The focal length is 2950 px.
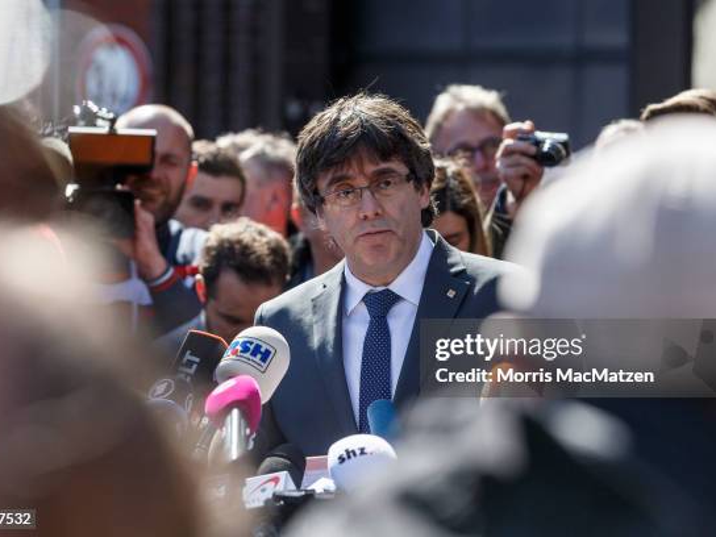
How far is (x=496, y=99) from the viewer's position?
12.0 meters

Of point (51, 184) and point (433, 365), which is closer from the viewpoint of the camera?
point (51, 184)

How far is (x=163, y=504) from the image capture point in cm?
305

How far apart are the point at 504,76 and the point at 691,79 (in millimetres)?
7043

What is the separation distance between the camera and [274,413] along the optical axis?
6.85 m

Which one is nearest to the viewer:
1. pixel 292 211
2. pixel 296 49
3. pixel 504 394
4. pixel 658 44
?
pixel 504 394

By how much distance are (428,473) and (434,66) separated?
2045 centimetres

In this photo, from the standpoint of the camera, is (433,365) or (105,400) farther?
(433,365)

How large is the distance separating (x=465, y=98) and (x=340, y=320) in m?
4.71

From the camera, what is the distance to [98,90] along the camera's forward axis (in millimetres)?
18057

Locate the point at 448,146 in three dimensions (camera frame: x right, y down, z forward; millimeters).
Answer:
(354, -478, 11587)

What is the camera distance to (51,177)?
3.17 meters

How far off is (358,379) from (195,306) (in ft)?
10.8

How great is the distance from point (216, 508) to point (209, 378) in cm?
233

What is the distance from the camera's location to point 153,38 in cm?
2174

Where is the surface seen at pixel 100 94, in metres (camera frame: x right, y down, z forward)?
(-1.58, -1.07, 18.06)

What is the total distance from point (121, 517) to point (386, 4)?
2007 centimetres

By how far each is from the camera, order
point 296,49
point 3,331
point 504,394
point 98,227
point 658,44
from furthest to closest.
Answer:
point 296,49, point 658,44, point 98,227, point 504,394, point 3,331

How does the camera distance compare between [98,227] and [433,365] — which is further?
[98,227]

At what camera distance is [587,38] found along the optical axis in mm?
22178

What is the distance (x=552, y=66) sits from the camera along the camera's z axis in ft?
73.7

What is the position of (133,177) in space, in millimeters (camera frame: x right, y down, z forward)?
(-743, -303, 9755)

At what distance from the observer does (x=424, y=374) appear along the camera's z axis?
662cm
